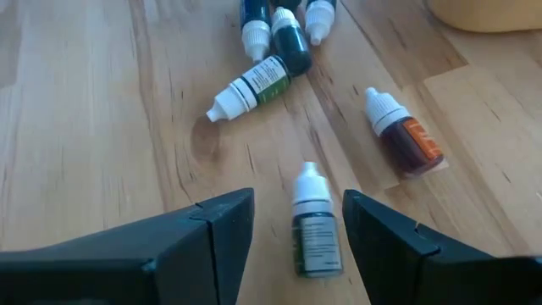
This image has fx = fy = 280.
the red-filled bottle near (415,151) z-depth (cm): 11.8
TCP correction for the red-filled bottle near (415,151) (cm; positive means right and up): [+5.0, +1.6]
